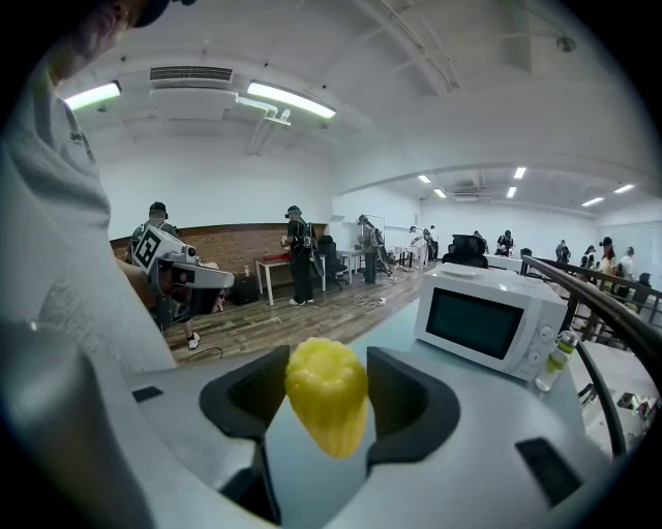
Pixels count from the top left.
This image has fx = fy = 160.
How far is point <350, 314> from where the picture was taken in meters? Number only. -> 2.20
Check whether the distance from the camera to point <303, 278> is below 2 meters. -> nope
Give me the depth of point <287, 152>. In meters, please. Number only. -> 2.72
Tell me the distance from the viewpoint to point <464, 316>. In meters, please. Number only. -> 0.35
